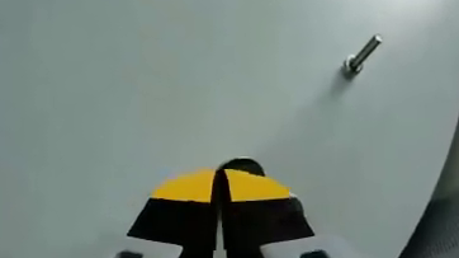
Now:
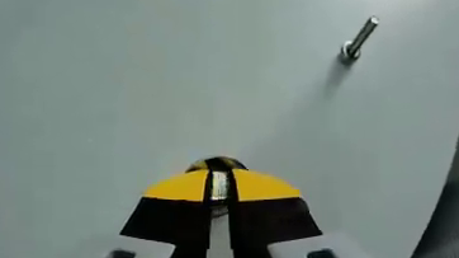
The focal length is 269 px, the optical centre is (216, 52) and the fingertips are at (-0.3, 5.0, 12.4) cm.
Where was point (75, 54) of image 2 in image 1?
[87, 44]
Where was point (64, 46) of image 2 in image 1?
[76, 35]
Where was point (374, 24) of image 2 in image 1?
[378, 42]
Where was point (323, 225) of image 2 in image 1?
[316, 227]
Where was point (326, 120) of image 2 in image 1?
[326, 129]
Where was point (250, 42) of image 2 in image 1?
[260, 49]
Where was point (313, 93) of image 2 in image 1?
[316, 103]
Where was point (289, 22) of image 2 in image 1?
[298, 33]
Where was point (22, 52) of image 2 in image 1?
[32, 38]
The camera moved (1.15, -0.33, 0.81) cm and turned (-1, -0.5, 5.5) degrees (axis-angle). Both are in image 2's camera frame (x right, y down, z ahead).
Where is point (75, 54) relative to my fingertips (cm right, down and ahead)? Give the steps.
In image 1: (87, 44)
Lens distortion: too large to triangulate
Estimated depth ~ 23.9 cm
Right of the camera ~ -13.9 cm
Down from the camera ~ 0.1 cm
From the fingertips = (right, down, depth) - fingertips = (-13.9, 0.1, 23.9) - (-0.3, 5.0, 12.4) = (-13.6, -4.9, 11.5) cm
If I closed now, would that point be between the fingertips? no
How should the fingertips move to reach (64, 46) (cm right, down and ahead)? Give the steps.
In image 1: (76, 35)
Lens distortion: too large to triangulate
Estimated depth ~ 24.3 cm
Right of the camera ~ -15.5 cm
Down from the camera ~ -0.6 cm
From the fingertips = (right, down, depth) - fingertips = (-15.5, -0.6, 24.3) - (-0.3, 5.0, 12.4) = (-15.2, -5.6, 11.9) cm
If I closed now, would that point be between the fingertips? no
